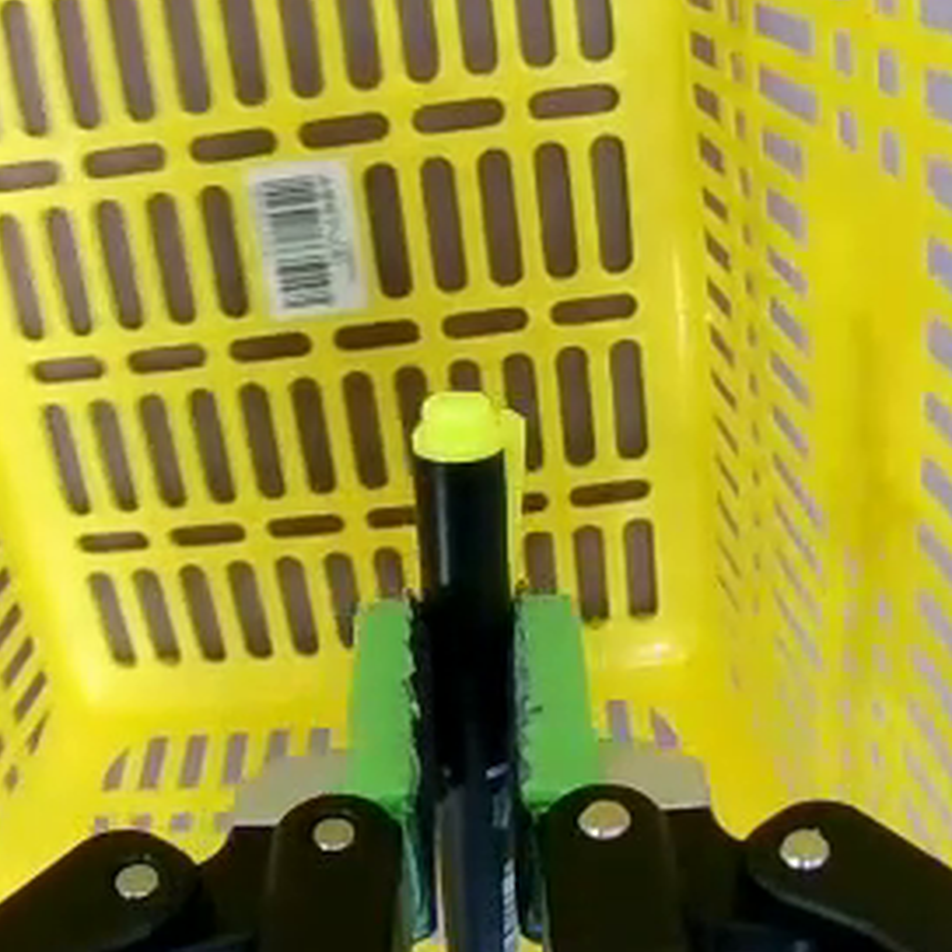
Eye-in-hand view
(1) If only the left half of the picture were kept, would the barcode label at column 302, row 201 be cropped out?
Solution: No.
(2) Rotate the picture 90 degrees anticlockwise: which edge, bottom or top, is the barcode label at column 302, row 201 now closer to?
Solution: Bottom.
